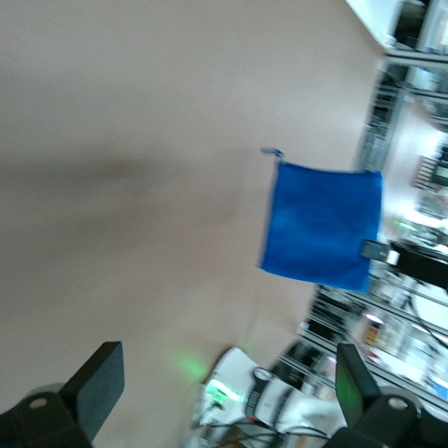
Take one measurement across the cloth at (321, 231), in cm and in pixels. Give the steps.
Real span ≈ 13.9 cm
Edge pixels: (313, 282), (331, 172)
Apparent span = √((331 − 313)² + (282 − 172)²) = 111 px
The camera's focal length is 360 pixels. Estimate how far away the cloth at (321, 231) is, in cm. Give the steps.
Depth = focal length × real span ÷ apparent span = 360 × 13.9 ÷ 111 = 45.1 cm
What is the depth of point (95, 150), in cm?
44.7
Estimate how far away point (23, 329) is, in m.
0.44
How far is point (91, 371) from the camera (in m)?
0.12
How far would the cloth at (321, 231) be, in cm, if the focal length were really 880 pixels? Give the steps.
Depth = focal length × real span ÷ apparent span = 880 × 13.9 ÷ 111 = 110.2 cm
